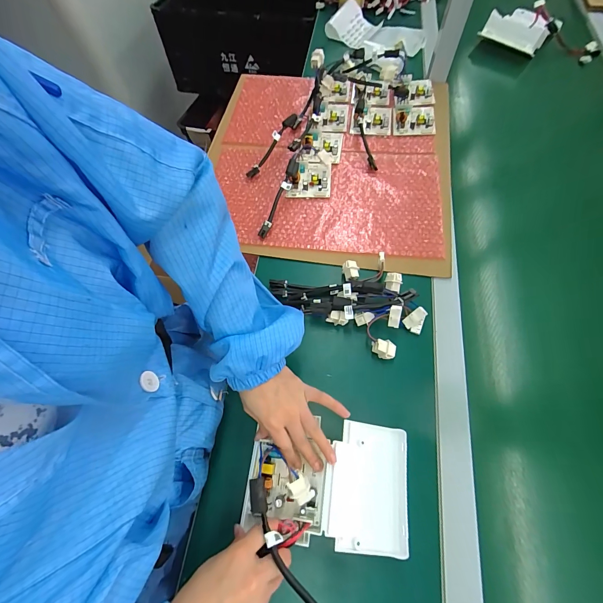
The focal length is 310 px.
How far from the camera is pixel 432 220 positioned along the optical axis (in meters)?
0.565

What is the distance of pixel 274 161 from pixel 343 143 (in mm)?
152

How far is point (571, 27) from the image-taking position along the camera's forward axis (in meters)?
1.148

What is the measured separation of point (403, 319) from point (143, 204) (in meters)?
0.379

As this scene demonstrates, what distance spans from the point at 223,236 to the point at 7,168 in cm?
16.8

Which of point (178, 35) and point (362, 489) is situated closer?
point (362, 489)

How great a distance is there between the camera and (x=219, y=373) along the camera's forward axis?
13.06 inches

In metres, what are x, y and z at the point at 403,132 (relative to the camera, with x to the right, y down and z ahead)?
(0.219, -0.365, 0.678)

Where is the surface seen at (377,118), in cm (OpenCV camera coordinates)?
(16.5, -39.6, 68.3)

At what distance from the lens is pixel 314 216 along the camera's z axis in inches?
23.02

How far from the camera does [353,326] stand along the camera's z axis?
1.611ft

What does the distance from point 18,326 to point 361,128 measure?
70.5cm

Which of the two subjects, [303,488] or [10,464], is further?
[303,488]

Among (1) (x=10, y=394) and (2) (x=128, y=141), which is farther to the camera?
(2) (x=128, y=141)

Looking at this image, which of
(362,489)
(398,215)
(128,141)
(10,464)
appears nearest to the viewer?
(10,464)

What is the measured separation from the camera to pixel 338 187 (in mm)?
615

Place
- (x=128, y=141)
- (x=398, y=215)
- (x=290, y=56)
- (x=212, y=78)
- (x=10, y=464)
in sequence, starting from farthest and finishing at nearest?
(x=212, y=78)
(x=290, y=56)
(x=398, y=215)
(x=128, y=141)
(x=10, y=464)

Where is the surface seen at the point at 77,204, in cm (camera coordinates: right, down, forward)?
(-14.1, -6.1, 19.7)

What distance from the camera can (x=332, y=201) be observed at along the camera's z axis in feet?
1.968

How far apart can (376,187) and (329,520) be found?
0.545m

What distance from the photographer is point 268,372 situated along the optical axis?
0.350m

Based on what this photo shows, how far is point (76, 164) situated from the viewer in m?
0.183

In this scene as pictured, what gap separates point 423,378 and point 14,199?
0.481 meters
